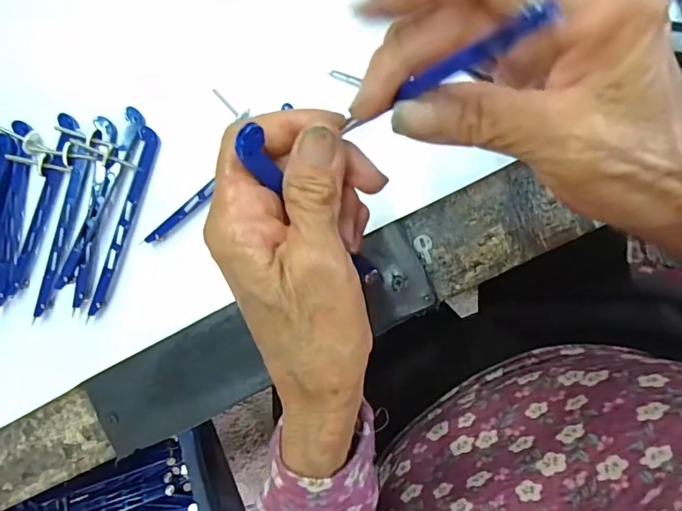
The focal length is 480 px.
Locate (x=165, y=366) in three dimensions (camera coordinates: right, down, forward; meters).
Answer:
(-0.108, 0.068, 0.294)

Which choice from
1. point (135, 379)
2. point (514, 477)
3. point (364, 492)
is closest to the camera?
point (364, 492)

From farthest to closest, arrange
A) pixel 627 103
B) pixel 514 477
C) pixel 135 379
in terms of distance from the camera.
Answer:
pixel 135 379 > pixel 514 477 > pixel 627 103

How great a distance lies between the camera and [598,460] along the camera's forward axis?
238 mm

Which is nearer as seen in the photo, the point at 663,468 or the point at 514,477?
the point at 663,468

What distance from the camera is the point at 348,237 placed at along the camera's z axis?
7.53 inches

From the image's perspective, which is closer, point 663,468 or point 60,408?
point 663,468

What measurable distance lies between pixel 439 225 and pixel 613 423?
129 mm

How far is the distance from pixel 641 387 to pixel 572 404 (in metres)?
0.033

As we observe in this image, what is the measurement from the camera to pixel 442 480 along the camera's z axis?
0.276 metres

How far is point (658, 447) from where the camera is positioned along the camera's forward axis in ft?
0.740

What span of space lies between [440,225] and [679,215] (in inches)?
5.36

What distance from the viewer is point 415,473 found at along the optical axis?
29.1 cm

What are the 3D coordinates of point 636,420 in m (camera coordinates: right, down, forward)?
(0.137, 0.077, 0.239)

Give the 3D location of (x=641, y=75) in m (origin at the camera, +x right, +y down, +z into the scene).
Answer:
(0.083, -0.050, 0.137)

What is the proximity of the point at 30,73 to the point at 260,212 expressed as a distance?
0.262m

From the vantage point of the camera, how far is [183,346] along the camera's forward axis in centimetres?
30.0

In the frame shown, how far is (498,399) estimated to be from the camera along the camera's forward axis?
11.61 inches

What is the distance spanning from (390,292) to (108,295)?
0.176 metres

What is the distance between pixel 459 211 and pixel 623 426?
0.132 metres

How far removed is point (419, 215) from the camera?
28.5 cm

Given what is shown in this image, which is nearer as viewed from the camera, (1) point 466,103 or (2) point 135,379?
(1) point 466,103

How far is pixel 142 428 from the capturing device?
0.947 ft
